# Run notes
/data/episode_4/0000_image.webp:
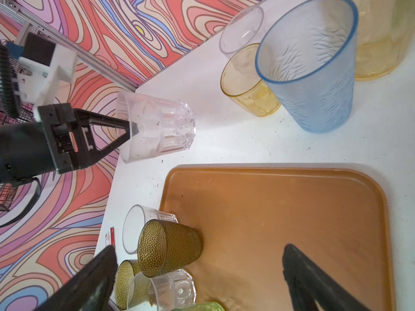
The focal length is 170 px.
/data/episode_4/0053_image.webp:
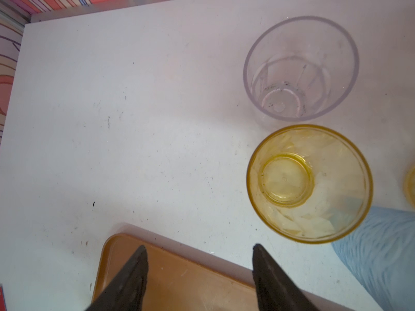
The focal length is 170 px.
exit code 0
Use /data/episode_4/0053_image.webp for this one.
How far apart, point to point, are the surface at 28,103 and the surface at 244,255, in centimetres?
51.8
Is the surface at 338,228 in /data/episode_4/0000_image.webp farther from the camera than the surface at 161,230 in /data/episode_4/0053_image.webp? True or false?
false
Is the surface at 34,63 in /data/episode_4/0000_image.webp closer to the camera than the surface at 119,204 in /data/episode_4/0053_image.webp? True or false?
true
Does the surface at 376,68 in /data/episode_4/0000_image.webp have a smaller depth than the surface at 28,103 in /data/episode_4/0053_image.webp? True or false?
true
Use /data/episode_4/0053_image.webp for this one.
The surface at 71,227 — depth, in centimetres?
29.8
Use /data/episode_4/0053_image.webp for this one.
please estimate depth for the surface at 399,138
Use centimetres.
20.1
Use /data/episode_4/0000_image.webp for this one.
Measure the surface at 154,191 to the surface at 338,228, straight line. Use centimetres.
39.7
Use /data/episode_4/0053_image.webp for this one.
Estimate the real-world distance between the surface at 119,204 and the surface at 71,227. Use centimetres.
11.1
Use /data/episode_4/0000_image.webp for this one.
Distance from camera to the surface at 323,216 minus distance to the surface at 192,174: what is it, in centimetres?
-16.5
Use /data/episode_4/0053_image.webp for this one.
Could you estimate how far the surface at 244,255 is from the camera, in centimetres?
22.6
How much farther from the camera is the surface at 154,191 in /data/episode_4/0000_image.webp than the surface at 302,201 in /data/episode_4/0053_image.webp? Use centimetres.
25.8
